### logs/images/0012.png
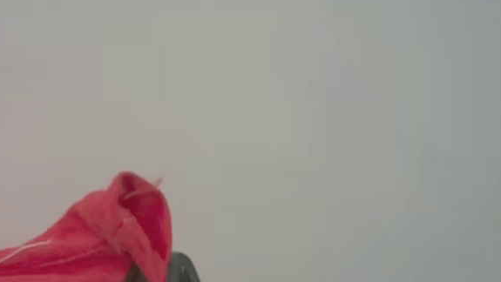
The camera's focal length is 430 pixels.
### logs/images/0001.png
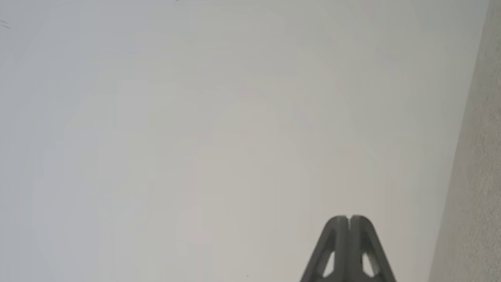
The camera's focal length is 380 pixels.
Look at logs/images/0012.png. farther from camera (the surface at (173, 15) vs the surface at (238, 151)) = the surface at (173, 15)
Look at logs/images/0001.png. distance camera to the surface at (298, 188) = 62.6 cm
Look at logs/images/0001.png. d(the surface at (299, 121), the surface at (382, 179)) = 17.7 cm
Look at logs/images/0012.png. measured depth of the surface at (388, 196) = 33.1 cm
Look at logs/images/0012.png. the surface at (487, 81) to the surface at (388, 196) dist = 13.3 cm
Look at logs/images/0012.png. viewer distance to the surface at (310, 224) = 31.7 cm
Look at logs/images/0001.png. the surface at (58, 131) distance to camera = 62.8 cm
